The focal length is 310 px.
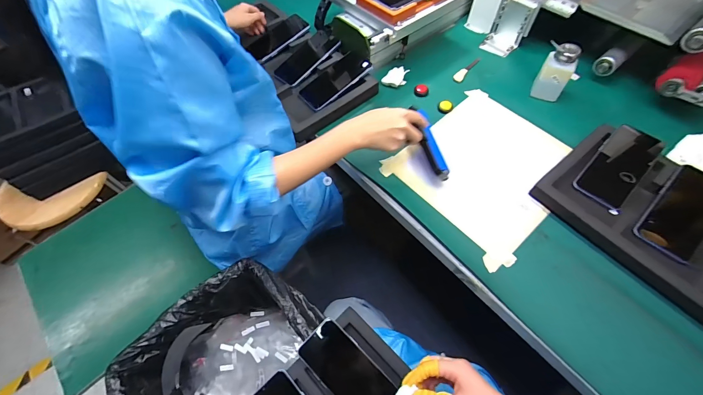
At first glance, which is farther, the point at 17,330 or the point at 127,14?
the point at 17,330

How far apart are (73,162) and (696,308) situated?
4.569 feet

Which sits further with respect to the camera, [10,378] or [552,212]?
[10,378]

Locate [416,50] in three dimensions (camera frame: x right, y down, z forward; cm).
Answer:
(16.5, -37.0, 77.3)

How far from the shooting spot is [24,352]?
1123 millimetres

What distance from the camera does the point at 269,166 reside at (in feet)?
1.418

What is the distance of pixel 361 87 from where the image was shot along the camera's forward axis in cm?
66.7

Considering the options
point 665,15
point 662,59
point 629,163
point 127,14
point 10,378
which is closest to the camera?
point 127,14

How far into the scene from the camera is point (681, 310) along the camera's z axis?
42.3 cm

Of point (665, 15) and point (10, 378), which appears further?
point (10, 378)

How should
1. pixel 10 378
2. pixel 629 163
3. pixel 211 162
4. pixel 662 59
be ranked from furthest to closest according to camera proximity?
pixel 10 378 > pixel 629 163 > pixel 662 59 > pixel 211 162

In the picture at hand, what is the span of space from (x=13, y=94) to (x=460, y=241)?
4.066ft

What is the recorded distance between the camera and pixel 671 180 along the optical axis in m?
0.520

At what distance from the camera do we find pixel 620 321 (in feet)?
1.427

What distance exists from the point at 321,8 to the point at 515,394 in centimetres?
118.7

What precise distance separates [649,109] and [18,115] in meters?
1.497

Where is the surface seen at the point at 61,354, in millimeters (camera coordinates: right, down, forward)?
(-599, 324, 634)

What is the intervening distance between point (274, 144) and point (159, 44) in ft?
0.849

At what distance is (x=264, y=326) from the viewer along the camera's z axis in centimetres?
70.6

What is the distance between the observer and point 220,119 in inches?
14.16

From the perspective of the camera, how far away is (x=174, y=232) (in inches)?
29.11

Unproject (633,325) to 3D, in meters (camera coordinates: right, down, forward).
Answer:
(0.396, 0.179, 0.430)

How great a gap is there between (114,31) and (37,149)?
0.839 m
